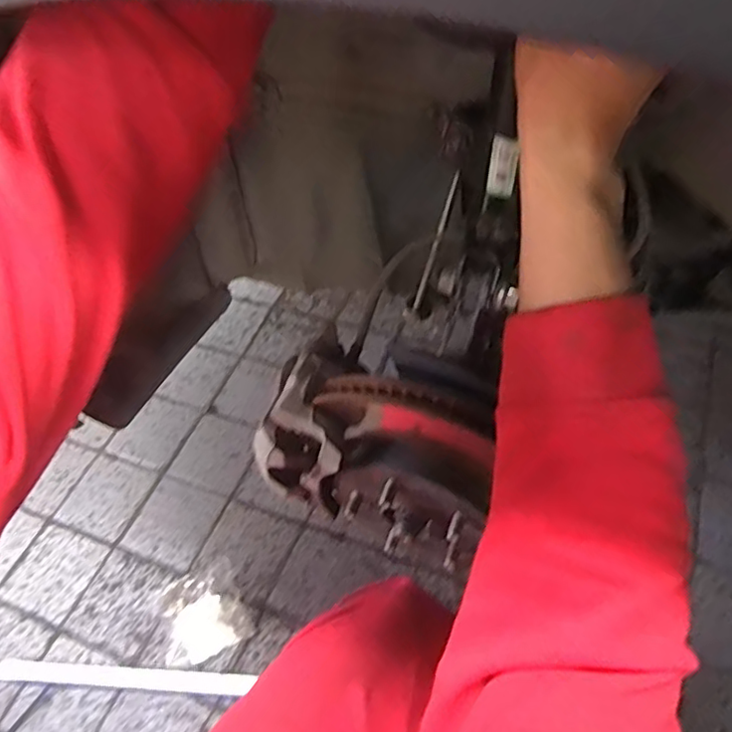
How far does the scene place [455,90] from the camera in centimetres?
58.4

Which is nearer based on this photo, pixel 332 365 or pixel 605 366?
pixel 605 366

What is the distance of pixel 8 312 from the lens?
0.247m

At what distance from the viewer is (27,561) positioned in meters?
1.056

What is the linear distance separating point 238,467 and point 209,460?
0.064 metres

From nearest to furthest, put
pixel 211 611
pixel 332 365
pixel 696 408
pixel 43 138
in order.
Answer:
pixel 43 138 → pixel 332 365 → pixel 211 611 → pixel 696 408

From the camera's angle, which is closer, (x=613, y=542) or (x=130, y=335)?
(x=613, y=542)

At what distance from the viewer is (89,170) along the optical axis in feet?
0.882

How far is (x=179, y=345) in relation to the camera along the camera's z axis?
0.865 m

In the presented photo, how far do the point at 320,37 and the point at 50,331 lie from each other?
1.685ft

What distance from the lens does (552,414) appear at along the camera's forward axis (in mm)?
293

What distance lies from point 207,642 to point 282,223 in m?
0.641

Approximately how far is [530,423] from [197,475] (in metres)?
0.957

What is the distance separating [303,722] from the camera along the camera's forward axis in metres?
0.591

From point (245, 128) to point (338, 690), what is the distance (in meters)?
0.623

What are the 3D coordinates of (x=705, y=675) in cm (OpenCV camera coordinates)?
(47.6, 43.4, 86.3)

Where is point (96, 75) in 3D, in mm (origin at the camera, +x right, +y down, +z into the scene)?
(-113, -123, 259)

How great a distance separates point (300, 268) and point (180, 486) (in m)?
0.515

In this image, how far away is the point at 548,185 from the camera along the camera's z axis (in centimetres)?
29.4

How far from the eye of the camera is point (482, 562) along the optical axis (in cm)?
32.5

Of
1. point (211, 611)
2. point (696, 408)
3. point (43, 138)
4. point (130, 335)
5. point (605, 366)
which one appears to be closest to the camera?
point (43, 138)

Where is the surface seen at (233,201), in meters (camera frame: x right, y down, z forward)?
(-0.173, -0.214, 0.800)

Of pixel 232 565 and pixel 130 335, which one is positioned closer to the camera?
pixel 130 335
